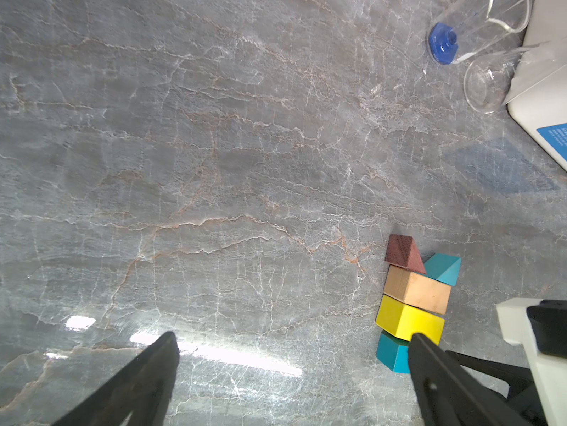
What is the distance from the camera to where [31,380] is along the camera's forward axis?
6.15 inches

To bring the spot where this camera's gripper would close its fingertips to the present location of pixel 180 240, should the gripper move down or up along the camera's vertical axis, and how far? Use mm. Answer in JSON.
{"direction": "up", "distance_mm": 30}

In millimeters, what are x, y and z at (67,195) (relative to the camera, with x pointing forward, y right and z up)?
(160, -141, 11)

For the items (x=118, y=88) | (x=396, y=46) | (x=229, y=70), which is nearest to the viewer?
(x=118, y=88)

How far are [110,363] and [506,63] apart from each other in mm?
483

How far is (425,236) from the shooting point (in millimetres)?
267

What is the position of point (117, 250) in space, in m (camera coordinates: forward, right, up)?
(0.170, -0.116, -0.024)

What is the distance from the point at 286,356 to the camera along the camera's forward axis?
0.213 m

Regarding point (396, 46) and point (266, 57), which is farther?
point (396, 46)

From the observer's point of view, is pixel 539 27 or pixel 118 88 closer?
pixel 118 88

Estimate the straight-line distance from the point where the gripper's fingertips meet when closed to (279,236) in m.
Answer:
0.118

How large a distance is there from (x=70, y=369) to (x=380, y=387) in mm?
271

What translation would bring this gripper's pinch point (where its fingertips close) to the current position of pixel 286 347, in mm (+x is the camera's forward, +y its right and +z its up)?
(118, 0, -62)

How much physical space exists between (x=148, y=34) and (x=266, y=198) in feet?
0.461

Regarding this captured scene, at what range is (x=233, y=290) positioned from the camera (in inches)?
7.74

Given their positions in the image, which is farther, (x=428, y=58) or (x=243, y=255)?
(x=428, y=58)

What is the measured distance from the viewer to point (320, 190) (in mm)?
222

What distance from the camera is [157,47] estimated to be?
0.175m

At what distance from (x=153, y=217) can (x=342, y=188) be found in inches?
6.44

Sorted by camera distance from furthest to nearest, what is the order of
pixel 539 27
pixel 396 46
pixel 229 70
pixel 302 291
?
pixel 539 27 → pixel 396 46 → pixel 302 291 → pixel 229 70

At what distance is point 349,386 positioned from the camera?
0.236 meters

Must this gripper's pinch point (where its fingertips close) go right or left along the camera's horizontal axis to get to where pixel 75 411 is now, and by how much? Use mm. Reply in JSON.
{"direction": "left", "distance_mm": 59}

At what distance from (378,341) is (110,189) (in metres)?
0.273

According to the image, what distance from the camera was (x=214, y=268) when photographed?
0.192 m

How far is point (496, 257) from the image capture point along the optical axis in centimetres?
31.2

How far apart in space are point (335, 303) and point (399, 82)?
227mm

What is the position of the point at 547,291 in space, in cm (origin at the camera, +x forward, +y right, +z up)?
(35.8, 41.3, -11.6)
